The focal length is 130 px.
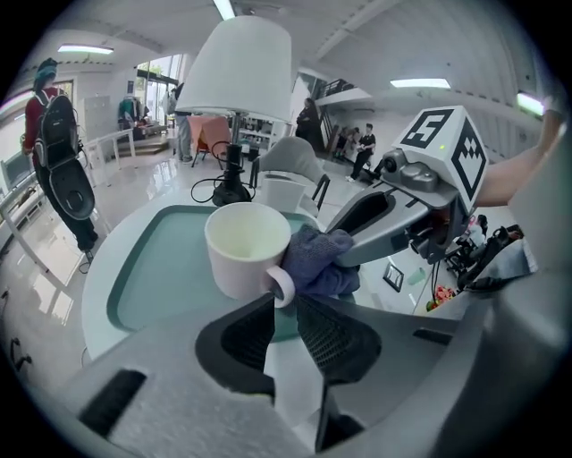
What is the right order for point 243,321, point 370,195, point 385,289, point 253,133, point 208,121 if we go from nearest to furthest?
point 243,321 → point 370,195 → point 385,289 → point 208,121 → point 253,133

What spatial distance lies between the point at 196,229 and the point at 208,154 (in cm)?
312.3

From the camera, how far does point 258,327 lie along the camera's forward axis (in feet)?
0.23

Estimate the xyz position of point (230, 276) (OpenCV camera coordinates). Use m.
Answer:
(-0.055, 0.048, 0.123)

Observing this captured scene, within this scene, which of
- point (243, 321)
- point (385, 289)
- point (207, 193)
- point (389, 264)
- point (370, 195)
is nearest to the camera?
point (243, 321)

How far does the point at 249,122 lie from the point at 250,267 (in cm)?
344.4

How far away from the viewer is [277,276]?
11.4 centimetres

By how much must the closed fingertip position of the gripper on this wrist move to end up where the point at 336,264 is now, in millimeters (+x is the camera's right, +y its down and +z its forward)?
(43, -16, 19)

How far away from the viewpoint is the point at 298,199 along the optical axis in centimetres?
29.4

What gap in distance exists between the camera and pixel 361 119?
3758 millimetres

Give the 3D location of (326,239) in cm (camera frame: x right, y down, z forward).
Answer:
(3.4, 1.0, 11.2)

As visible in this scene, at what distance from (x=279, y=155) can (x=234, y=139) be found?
75.8 cm

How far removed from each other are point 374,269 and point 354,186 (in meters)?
3.31

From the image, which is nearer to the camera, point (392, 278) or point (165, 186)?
point (392, 278)

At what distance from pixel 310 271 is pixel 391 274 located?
0.71m

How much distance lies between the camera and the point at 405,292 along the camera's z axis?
1.675 ft

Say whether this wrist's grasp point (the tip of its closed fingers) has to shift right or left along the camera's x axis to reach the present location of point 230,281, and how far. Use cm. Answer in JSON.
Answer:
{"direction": "left", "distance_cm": 6.5}

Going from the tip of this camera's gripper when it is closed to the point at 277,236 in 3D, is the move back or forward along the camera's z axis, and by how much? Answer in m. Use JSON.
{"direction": "forward", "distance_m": 0.034}

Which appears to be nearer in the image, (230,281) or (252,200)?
(230,281)

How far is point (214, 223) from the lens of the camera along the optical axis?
128mm

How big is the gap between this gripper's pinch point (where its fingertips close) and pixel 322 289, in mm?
33

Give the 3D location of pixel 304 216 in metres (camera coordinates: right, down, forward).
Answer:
(0.044, -0.029, 0.323)

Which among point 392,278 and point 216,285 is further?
point 392,278

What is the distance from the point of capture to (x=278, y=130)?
2646 millimetres

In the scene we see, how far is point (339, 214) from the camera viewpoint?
165 mm

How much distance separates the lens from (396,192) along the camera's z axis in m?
0.12

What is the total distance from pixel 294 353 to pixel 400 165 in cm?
23.5
